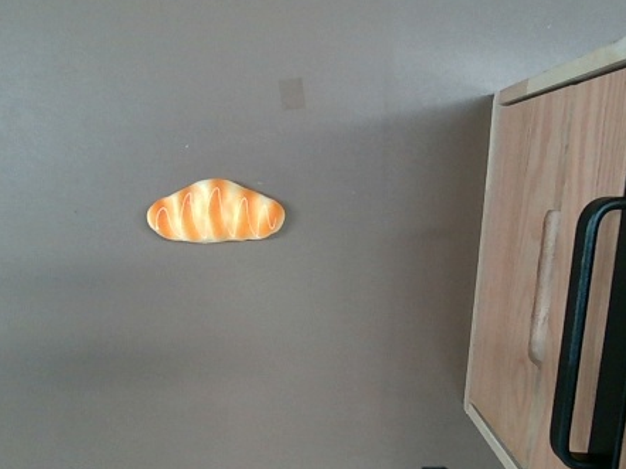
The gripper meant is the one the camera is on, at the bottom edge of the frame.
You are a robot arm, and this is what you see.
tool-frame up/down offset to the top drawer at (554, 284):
0.006 m up.
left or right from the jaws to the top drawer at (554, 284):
Right.
